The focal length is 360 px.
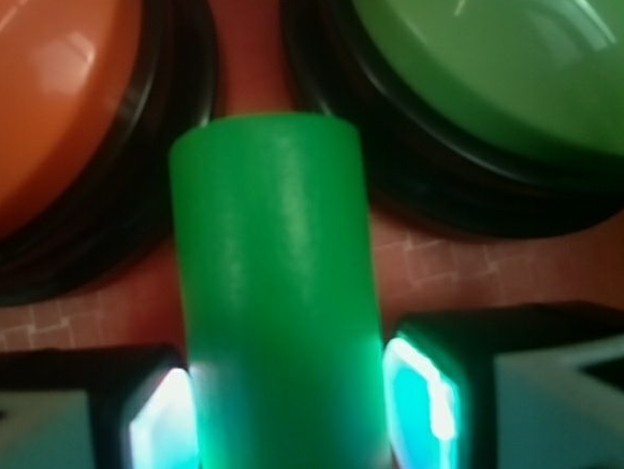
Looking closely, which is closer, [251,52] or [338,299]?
[338,299]

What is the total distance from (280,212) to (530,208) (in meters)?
0.045

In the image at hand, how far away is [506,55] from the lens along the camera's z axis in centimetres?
4.5

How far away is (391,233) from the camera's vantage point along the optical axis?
0.230 ft

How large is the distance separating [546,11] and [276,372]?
0.194ft

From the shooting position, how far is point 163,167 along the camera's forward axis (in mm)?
59

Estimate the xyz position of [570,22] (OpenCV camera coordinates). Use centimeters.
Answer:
(3.6, -2.9, 4.6)

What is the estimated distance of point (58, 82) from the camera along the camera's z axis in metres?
0.041

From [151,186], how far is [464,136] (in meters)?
0.050

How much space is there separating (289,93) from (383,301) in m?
0.046

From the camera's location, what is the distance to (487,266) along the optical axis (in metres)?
0.071

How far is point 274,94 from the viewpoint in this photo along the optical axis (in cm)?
7.2

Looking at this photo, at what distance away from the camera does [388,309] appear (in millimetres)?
69

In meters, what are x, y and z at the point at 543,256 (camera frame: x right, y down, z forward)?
(0.047, 0.004, 0.072)

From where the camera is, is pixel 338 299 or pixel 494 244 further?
pixel 494 244

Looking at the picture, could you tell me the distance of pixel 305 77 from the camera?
0.063 metres

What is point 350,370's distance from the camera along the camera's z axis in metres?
0.044

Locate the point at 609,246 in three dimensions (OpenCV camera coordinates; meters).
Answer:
(0.063, 0.003, 0.073)

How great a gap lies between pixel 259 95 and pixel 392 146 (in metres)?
0.031

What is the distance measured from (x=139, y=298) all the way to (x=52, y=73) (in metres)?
0.042

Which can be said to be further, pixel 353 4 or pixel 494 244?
pixel 494 244
